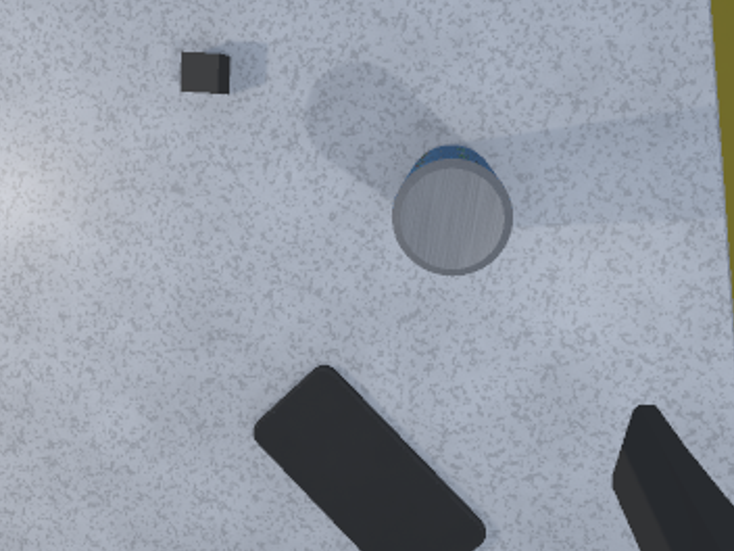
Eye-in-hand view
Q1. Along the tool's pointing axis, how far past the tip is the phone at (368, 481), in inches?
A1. 9.6in.

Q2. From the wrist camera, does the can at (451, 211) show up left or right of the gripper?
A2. Right.

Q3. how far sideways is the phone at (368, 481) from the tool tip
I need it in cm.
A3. Right: 4.4cm.

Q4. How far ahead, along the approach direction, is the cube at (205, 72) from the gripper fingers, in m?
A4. 0.348m.

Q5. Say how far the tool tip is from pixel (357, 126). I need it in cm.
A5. 35.5cm.

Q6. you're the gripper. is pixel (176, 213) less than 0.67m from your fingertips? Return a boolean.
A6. True

